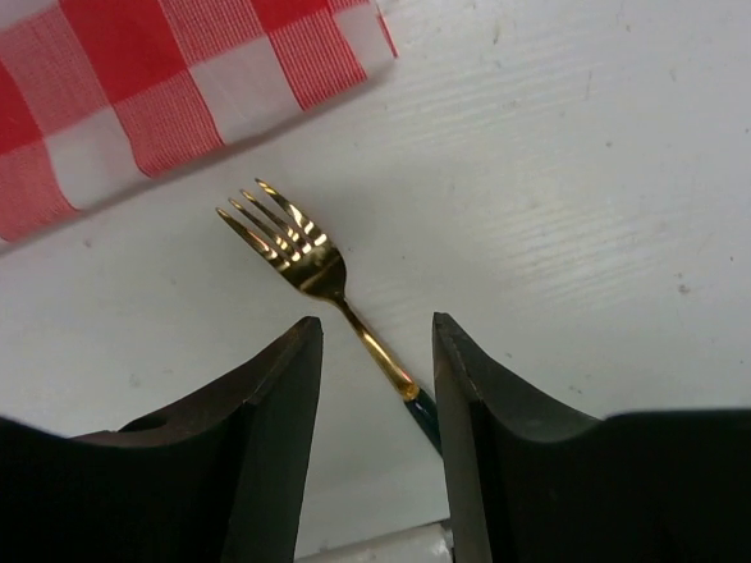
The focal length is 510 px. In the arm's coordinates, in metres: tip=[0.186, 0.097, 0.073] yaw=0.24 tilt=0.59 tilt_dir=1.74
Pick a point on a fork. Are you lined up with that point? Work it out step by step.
Fork: pixel (302, 252)
Spot straight below the gripper: (374, 270)
Offset right in the picture: about -0.028 m
Offset up in the picture: about 0.009 m
Picture right, in the arm's axes = (cos(yaw), sin(yaw)) = (cos(0.24), sin(0.24)) = (0.971, 0.238)
Picture up, in the arm's axes = (-sin(yaw), cos(yaw)) = (-0.238, 0.971)
Move = offset right * picture right + offset up * picture up = -0.028 * (0.971, 0.238) + 0.009 * (-0.238, 0.971) = (-0.029, 0.002) m
Target = tip + move = (0.186, 0.097) + (-0.029, 0.002) = (0.157, 0.099) m
Length of the move = sqrt((-0.029)^2 + 0.002^2) = 0.029 m
Lined up (within 0.02 m)? 0.029 >= 0.02, so no
